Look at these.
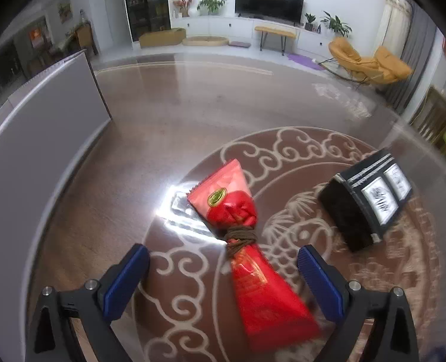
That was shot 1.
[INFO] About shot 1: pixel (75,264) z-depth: 8.9 cm
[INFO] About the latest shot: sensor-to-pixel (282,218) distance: 11.4 cm
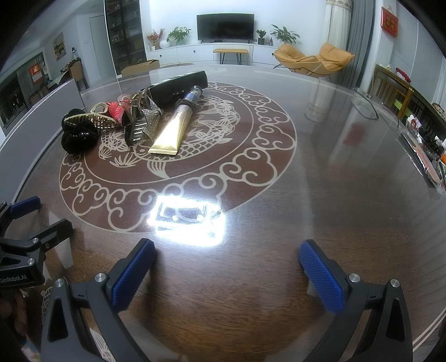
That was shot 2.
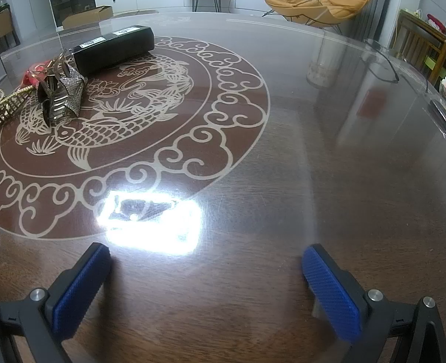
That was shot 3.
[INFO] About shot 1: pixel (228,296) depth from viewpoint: 8.8 cm
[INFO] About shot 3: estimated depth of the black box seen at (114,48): 21.9 cm
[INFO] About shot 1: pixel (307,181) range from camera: 13.1 cm
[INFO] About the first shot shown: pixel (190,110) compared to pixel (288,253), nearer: Pixel (288,253)
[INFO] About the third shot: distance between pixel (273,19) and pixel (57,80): 46.2 cm
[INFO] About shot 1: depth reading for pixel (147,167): 13.6 cm
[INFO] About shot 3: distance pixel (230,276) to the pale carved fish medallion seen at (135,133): 12.6 cm
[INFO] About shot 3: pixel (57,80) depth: 15.9 cm
